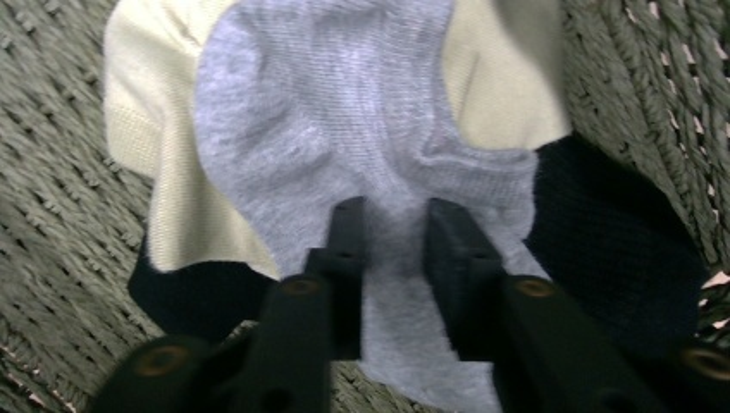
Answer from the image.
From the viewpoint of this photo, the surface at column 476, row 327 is 0.076 metres away.
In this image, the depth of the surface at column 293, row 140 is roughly 0.080 metres.
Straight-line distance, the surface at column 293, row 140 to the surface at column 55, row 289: 0.130 metres.
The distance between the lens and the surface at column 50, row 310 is 0.145 metres.
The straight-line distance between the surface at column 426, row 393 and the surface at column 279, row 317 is 0.055 metres.
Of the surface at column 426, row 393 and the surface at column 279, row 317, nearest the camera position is the surface at column 279, row 317.
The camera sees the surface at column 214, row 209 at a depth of 0.102 metres.
